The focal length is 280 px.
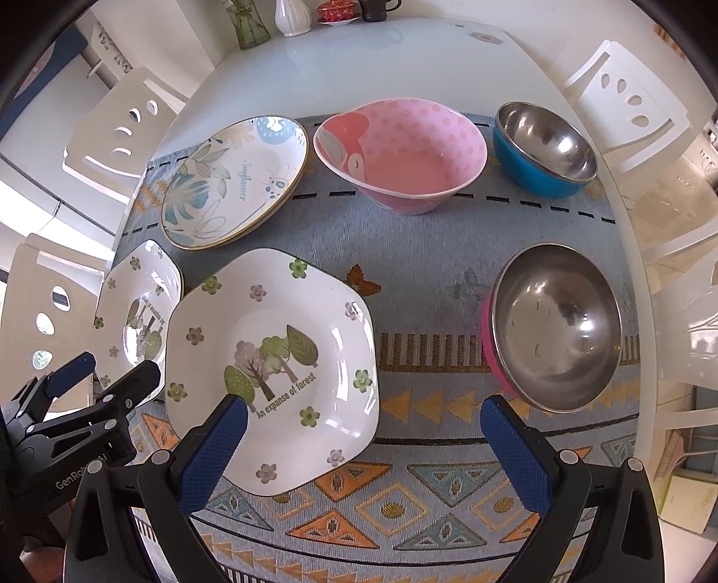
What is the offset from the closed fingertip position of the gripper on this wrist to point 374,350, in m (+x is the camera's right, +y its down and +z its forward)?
(0.008, -0.014, 0.062)

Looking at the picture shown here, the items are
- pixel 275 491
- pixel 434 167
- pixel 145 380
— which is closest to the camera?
pixel 145 380

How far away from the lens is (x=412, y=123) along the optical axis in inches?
9.02

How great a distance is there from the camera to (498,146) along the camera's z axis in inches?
8.28

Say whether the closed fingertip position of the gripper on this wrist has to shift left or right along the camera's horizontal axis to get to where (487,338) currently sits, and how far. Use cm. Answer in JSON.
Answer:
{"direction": "right", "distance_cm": 8.0}

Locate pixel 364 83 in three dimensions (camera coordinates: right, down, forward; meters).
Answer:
(0.003, -0.361, 0.312)

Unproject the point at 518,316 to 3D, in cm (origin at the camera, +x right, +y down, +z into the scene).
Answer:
(12.5, -0.1, 19.7)

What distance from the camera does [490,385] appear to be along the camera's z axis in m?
0.206

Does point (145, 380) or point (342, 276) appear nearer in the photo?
point (145, 380)

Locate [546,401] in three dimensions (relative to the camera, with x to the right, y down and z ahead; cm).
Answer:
(12.0, 5.4, 14.5)

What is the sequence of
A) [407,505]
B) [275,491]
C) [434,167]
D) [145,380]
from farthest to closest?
[434,167] > [407,505] > [275,491] > [145,380]

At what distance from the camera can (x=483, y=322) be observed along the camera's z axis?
183 millimetres

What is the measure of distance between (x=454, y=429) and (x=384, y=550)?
0.133 metres

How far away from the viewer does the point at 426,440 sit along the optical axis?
0.668 feet

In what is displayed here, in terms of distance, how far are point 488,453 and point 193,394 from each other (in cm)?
26.0

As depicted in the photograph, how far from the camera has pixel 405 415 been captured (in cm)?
21.0

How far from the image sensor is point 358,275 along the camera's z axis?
24.1 cm

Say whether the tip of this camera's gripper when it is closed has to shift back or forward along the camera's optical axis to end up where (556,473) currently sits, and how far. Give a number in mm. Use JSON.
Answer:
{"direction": "back", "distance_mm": 73}

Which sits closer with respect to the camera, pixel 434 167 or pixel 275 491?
pixel 275 491

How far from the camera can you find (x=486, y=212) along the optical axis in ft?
0.790

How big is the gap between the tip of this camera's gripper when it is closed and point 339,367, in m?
0.087

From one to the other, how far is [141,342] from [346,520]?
0.291 meters

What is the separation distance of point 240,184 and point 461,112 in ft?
0.983

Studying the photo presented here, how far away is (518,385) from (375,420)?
0.097m

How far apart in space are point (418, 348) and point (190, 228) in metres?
0.281

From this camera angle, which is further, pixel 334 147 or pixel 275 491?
pixel 334 147

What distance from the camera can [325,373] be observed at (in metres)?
0.216
